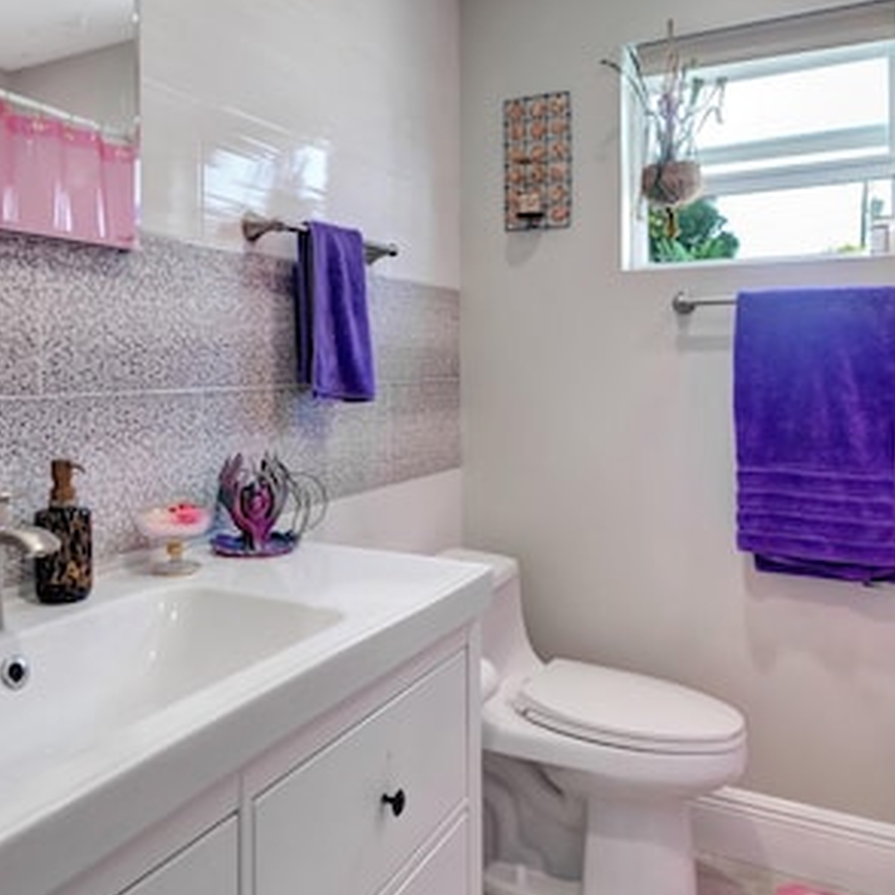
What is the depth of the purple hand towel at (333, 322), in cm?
173.0
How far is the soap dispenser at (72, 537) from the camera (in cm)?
116.4
